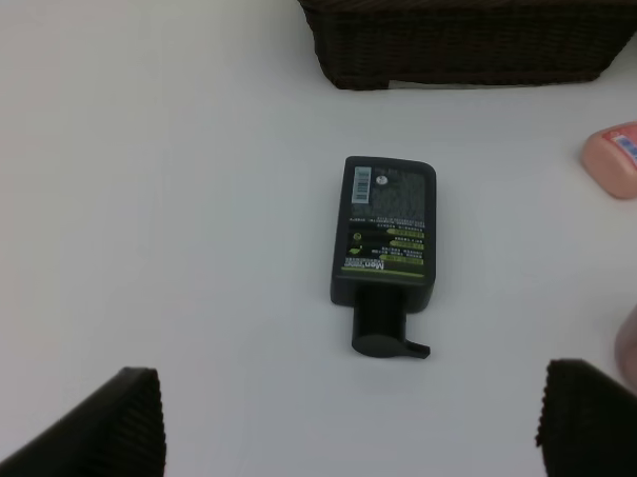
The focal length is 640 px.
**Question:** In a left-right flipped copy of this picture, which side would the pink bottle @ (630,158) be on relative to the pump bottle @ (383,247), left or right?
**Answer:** Left.

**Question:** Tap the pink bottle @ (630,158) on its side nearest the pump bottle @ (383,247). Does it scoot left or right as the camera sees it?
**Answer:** Right.

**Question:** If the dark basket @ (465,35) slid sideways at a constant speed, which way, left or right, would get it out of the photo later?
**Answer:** Left.

